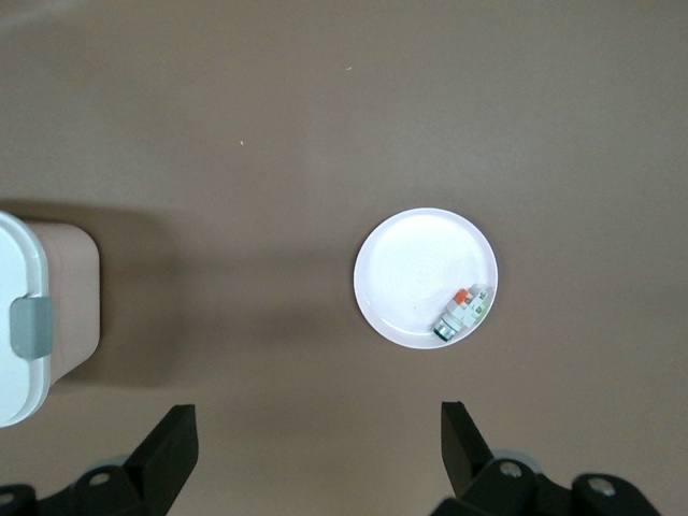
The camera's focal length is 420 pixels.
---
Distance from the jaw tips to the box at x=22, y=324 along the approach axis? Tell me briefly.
Still 26.3 cm.
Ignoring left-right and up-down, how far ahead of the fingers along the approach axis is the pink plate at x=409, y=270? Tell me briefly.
Something like 38.9 cm.
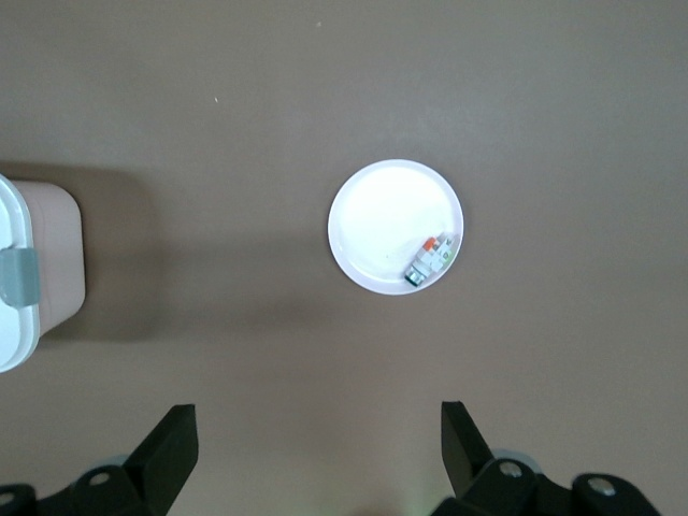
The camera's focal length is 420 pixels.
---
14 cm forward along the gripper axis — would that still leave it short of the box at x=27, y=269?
Yes
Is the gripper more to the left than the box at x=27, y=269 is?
No
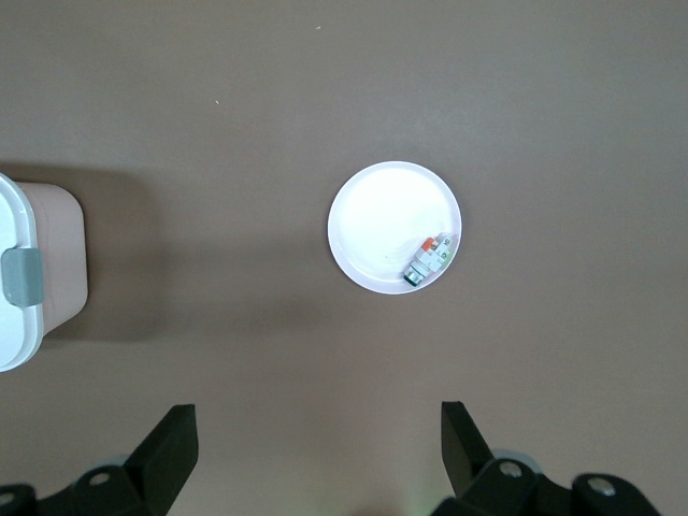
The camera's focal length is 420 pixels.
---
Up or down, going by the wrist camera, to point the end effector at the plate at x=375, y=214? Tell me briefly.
I'd say up.
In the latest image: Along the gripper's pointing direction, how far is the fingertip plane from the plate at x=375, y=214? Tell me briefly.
About 43.3 cm along the axis.
